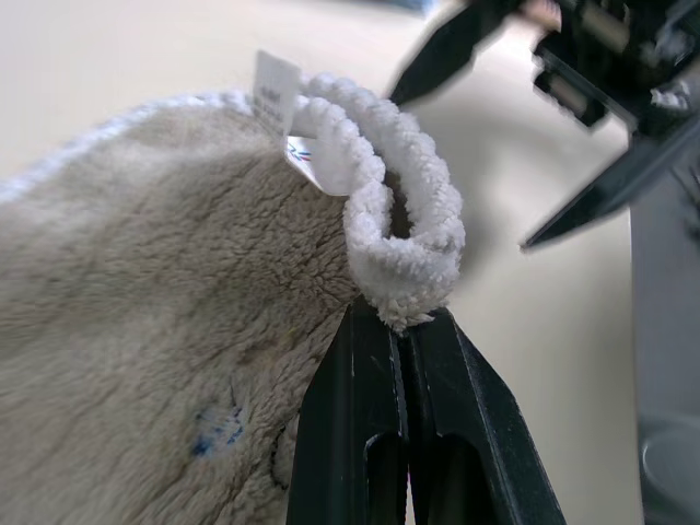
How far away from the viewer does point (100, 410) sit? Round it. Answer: Approx. 0.09m.
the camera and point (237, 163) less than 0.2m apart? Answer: Yes.
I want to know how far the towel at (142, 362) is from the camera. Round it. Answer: Approx. 0.09m.
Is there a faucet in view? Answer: No.
